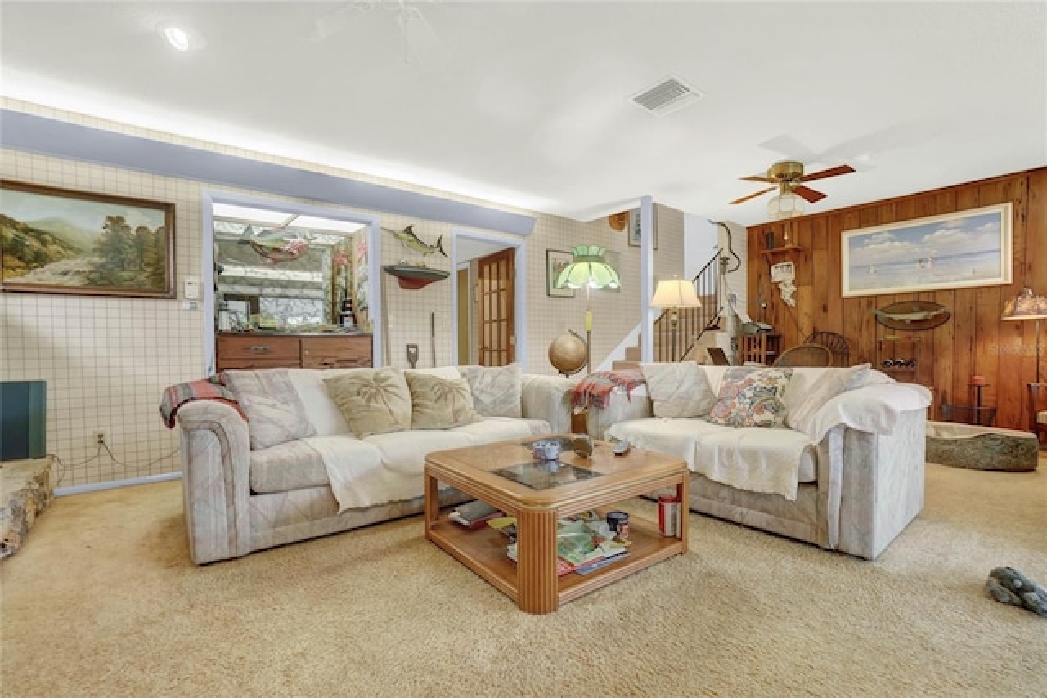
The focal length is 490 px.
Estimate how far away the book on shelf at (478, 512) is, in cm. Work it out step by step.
Endpoints: (447, 516), (502, 513)
Actual span: about 26.5 cm
Span in pixels = sqrt((502 - 447)^2 + (516 - 513)^2) = 55 px
Depth = focal length * actual span / span in pixels = 490 * 26.5 / 55 = 236.1 cm
